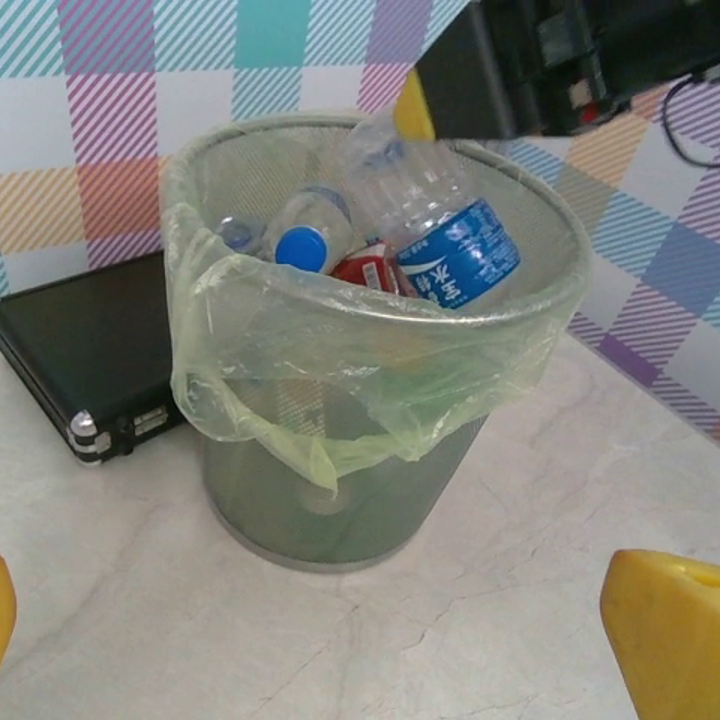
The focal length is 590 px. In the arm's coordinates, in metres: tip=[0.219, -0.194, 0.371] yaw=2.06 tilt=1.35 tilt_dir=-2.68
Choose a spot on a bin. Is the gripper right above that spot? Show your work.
Bin: at (338, 398)
Going straight down, the gripper lands: below the picture
Gap right in the picture ~ 0.036 m
Gap up in the picture ~ 0.178 m
Picture right, in the arm's axes = (cos(yaw), sin(yaw)) = (cos(2.06), sin(2.06)) = (-0.470, 0.883)
Picture up, in the arm's axes = (-sin(yaw), cos(yaw)) = (-0.883, -0.470)
Move = gap right * picture right + gap up * picture up = 0.036 * (-0.470, 0.883) + 0.178 * (-0.883, -0.470) = (-0.174, -0.052) m
New position = tip + move = (0.219, -0.194) + (-0.174, -0.052) = (0.045, -0.246) m
Length of the move = sqrt((-0.174)**2 + (-0.052)**2) = 0.182 m
Lined up (within 0.02 m)? 0.182 >= 0.02, so no
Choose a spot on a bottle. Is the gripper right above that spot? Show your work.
Bottle: at (312, 236)
Going straight down, the gripper lands: below the picture
Gap right in the picture ~ 0.018 m
Gap up in the picture ~ 0.276 m
Picture right, in the arm's axes = (cos(yaw), sin(yaw)) = (cos(2.06), sin(2.06)) = (-0.470, 0.883)
Picture up, in the arm's axes = (-sin(yaw), cos(yaw)) = (-0.883, -0.470)
Move = gap right * picture right + gap up * picture up = 0.018 * (-0.470, 0.883) + 0.276 * (-0.883, -0.470) = (-0.252, -0.114) m
New position = tip + move = (0.219, -0.194) + (-0.252, -0.114) = (-0.033, -0.308) m
Length of the move = sqrt((-0.252)**2 + (-0.114)**2) = 0.277 m
Lined up (within 0.02 m)? 0.277 >= 0.02, so no
